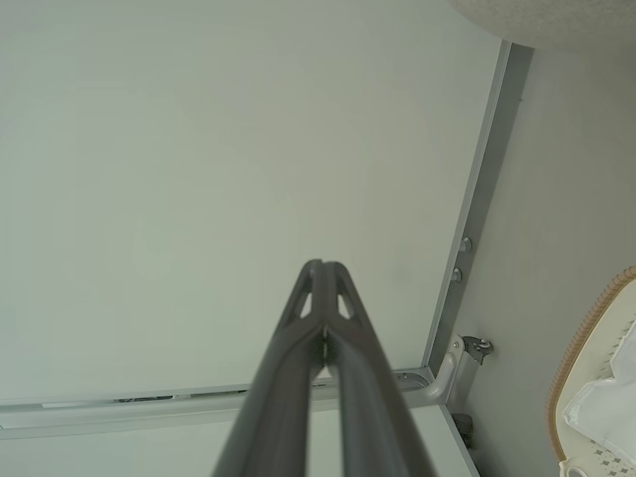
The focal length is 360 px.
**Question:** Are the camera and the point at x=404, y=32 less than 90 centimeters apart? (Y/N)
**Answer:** Y.

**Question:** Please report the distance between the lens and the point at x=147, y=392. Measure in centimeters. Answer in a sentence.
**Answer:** The depth is 97 centimeters.

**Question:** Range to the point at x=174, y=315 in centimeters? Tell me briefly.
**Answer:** Looks like 84 centimeters.

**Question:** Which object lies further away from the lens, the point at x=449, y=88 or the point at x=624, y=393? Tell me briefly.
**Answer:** Looks like the point at x=449, y=88.

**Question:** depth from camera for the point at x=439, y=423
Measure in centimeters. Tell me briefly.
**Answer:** 86 centimeters.

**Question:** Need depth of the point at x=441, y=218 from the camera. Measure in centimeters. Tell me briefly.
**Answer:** Roughly 80 centimeters from the viewpoint.

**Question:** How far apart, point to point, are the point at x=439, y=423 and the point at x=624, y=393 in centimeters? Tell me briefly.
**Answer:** Roughly 52 centimeters in a straight line.

